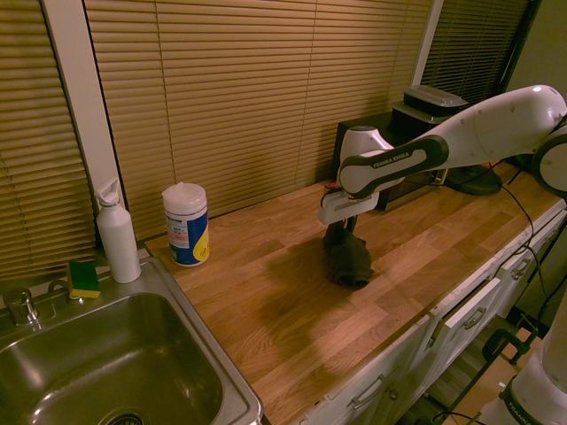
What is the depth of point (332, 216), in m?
0.94
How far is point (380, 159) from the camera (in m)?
0.72
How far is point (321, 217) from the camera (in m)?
0.94
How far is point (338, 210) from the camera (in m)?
0.95
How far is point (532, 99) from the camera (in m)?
0.55
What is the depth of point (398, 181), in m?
0.84
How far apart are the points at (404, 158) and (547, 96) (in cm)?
23.4
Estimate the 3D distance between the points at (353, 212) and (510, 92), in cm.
48.1
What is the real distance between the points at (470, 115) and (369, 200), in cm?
41.1
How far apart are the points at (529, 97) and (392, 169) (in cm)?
24.6
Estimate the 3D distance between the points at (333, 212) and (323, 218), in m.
0.03
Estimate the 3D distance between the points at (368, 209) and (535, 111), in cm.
51.5
